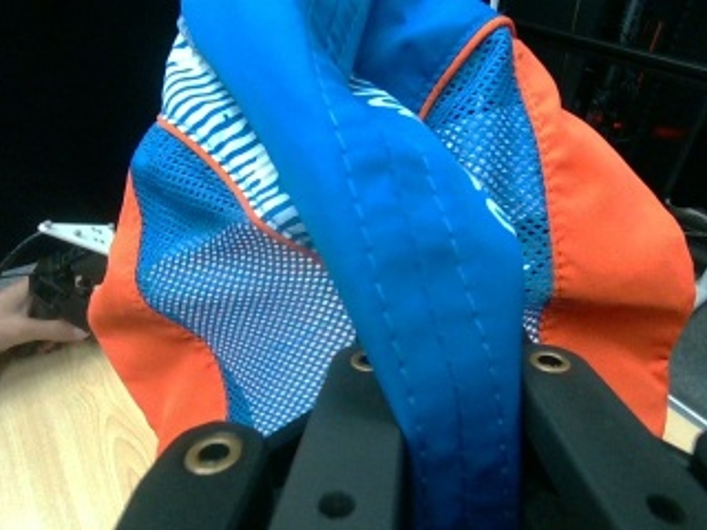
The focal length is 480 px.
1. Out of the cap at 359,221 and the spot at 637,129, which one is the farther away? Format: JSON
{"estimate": "spot at 637,129"}
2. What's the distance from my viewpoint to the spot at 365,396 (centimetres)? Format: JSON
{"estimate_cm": 7.0}
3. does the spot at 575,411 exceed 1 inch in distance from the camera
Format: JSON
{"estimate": true}
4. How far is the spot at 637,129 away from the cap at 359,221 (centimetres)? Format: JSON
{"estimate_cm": 209.1}
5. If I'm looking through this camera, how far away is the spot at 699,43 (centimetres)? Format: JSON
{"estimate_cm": 134.4}
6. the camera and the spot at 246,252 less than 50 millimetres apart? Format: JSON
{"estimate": false}
